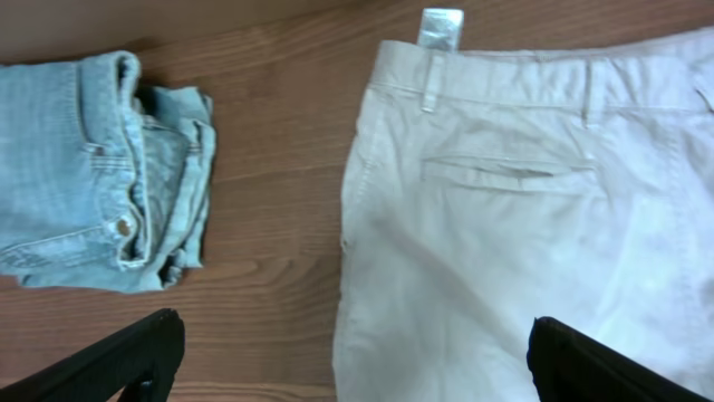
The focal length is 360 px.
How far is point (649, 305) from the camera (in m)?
0.30
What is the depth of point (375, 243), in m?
0.35
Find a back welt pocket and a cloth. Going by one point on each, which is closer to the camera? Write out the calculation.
Back welt pocket: at (507, 174), depth ~ 32.8 cm
Cloth: at (107, 141), depth ~ 37.5 cm
Comparison: 32.8 < 37.5
Closer: back welt pocket
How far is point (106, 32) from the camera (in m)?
0.38
